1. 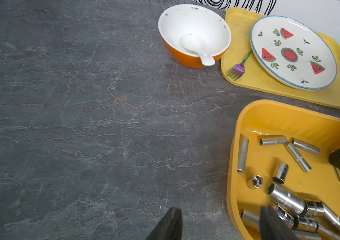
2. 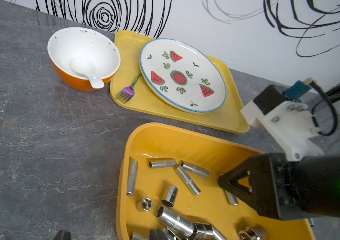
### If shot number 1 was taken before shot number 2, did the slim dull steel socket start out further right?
yes

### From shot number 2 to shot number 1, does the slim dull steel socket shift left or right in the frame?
right

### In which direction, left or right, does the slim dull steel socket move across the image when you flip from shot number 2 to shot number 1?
right

